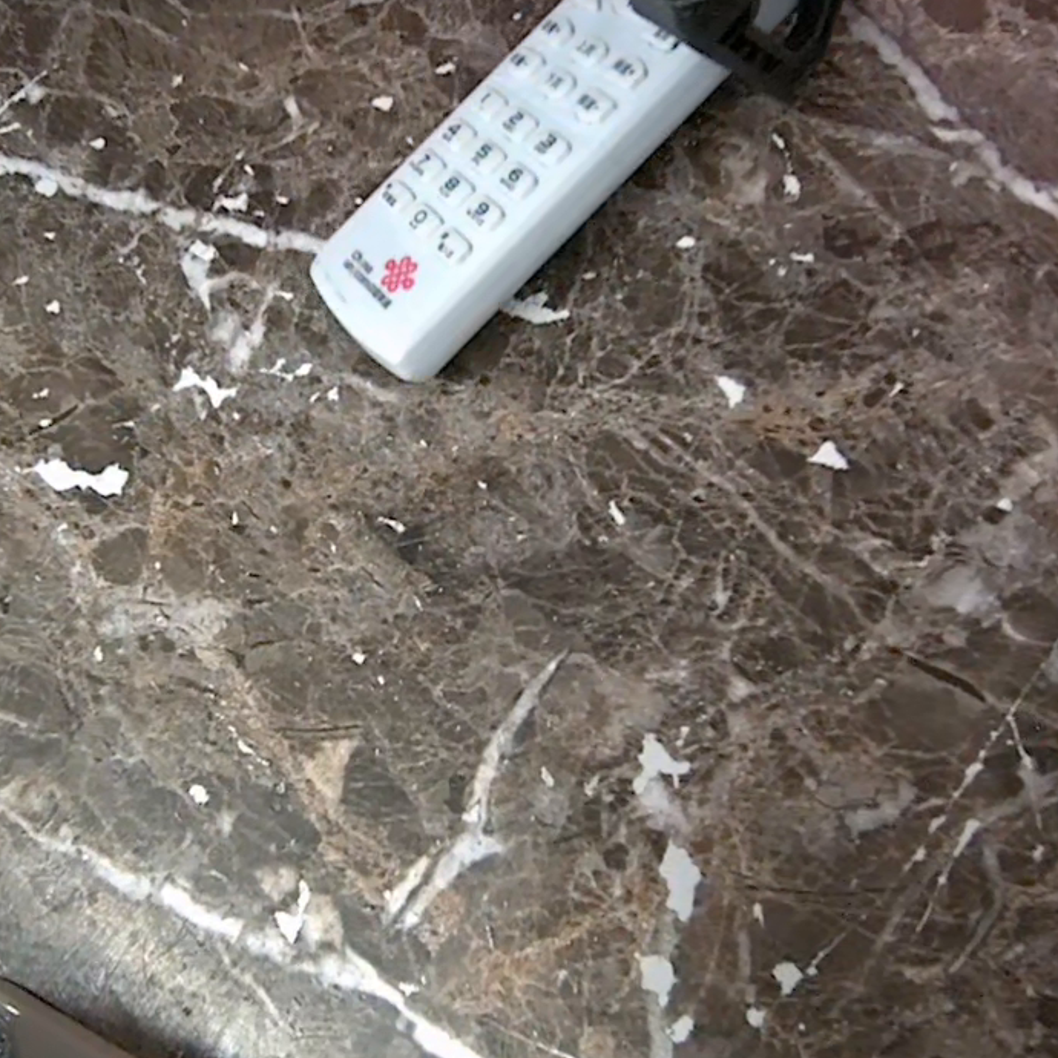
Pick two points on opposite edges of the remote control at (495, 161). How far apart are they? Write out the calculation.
Real size ≈ 4.3 cm
Edge pixels: (450, 117), (571, 234)
Apparent size = √((571 − 450)² + (234 − 117)²) = 168 px
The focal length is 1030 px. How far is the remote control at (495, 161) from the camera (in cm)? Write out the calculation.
Distance from the camera = focal length × real size / apparent size = 1030 × 4.3 / 168 = 26.4 cm
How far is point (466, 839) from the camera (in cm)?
24.6
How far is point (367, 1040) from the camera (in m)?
0.241
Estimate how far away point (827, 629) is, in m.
0.236
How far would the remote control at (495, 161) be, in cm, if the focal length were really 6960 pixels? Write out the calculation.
Distance from the camera = focal length × real size / apparent size = 6960 × 4.3 / 168 = 178.1 cm
